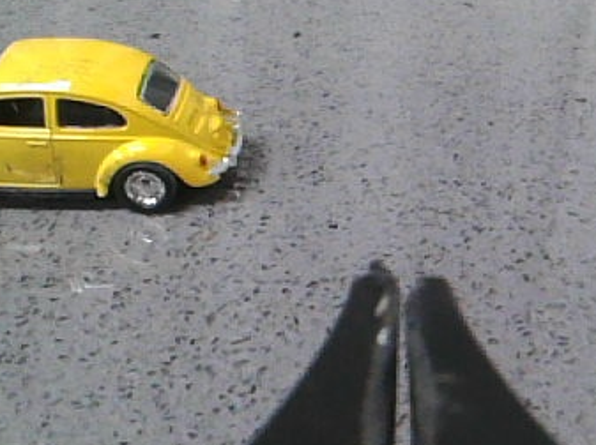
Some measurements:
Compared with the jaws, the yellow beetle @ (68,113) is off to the left.
